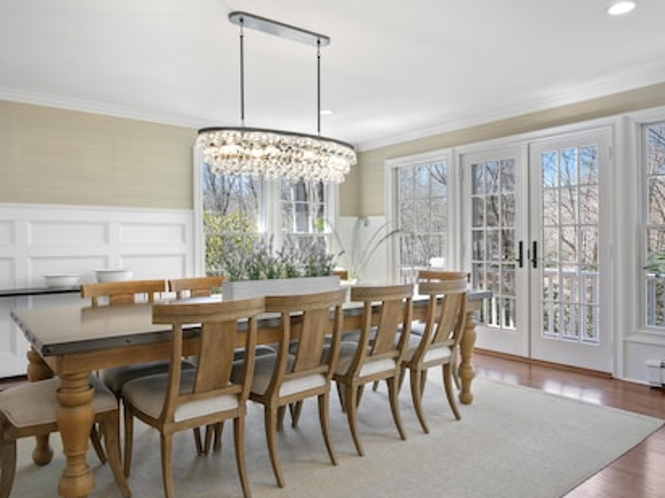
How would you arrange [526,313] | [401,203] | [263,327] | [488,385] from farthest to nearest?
[401,203] > [526,313] > [488,385] > [263,327]

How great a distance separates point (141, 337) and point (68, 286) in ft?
8.43

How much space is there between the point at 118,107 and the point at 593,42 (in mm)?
4068

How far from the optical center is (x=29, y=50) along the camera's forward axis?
130 inches

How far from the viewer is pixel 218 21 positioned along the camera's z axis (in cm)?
293

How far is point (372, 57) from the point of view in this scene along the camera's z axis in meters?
3.63

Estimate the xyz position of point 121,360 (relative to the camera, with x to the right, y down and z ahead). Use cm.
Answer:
(-91, 48, 207)

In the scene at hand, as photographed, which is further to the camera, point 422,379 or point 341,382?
point 422,379

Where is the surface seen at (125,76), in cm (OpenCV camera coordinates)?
(-168, -140, 388)

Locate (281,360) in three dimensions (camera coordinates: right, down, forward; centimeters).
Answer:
(-25, 53, 232)

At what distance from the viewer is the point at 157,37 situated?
3.14m

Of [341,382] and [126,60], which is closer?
[341,382]

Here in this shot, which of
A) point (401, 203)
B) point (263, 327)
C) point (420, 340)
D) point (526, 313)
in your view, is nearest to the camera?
point (263, 327)

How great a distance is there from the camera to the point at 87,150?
4559mm

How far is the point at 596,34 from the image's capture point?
334 centimetres

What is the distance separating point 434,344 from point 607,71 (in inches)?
107

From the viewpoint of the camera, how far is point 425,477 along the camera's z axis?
97.6 inches

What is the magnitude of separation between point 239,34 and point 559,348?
3.91m

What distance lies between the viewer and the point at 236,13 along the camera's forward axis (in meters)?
2.81

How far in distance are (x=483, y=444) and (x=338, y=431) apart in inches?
33.7

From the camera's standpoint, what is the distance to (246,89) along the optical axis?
4.23 meters

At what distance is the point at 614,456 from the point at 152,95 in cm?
436
